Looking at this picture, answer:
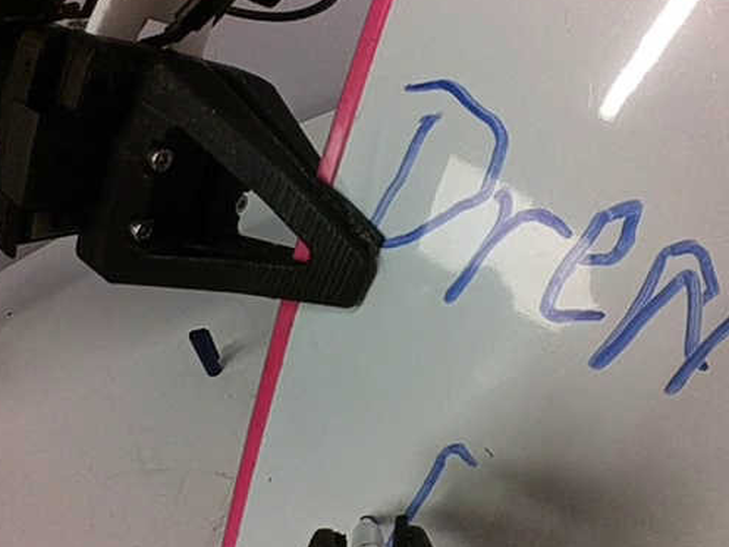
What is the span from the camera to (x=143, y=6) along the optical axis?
12.9cm

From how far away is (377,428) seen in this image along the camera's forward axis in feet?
0.42

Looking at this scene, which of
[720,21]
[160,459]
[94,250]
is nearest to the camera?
[720,21]

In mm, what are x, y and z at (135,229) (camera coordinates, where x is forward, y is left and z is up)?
(128, 62, 12)

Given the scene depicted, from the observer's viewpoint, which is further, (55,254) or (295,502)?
(55,254)

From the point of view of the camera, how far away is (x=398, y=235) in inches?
4.81

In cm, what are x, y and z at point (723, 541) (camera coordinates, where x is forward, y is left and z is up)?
(8.5, -8.4, -6.1)

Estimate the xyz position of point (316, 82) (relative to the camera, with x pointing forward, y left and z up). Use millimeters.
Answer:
(587, 59, 233)

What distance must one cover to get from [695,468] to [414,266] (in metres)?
0.08

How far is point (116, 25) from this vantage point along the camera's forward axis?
0.415ft

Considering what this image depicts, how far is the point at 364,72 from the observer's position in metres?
0.12

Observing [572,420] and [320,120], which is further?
[320,120]

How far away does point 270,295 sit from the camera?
0.426 ft

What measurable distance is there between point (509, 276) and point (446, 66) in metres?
0.05

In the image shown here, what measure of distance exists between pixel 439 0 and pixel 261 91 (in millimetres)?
61

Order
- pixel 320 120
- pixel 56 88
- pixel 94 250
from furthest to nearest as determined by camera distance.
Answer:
pixel 320 120 > pixel 94 250 > pixel 56 88

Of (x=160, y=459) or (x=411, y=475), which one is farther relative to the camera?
(x=160, y=459)

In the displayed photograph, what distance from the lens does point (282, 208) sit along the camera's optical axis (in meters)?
0.12

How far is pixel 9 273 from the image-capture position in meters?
0.43

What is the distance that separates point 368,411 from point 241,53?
485 mm

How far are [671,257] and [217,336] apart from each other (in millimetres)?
323

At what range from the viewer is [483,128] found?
0.11 meters

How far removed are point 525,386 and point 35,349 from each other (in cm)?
39.9
